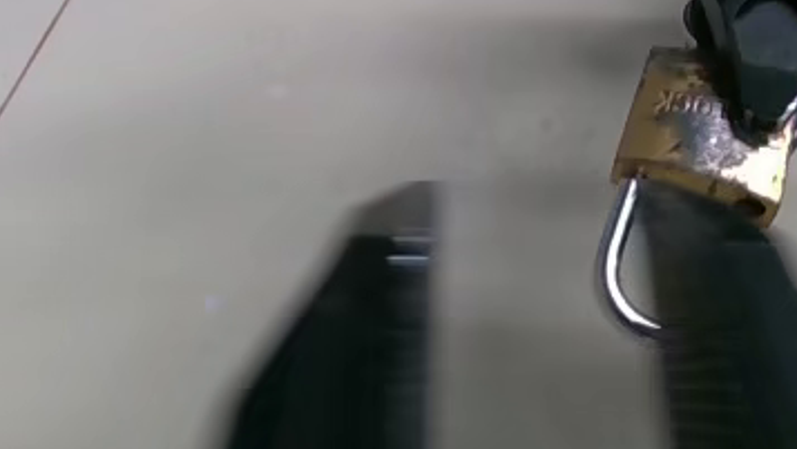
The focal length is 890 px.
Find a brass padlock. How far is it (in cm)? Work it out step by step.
Location: (682, 139)
Edges: (632, 109), (788, 155)
Apparent size = √((788 - 632)² + (155 - 109)²) = 163 px
Physical size ≈ 2.2 cm
Depth = focal length × physical size / apparent size = 890 × 2.2 / 163 = 12.0 cm
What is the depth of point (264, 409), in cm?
6.8
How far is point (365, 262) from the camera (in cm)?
7.9
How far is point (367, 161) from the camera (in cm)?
28.5
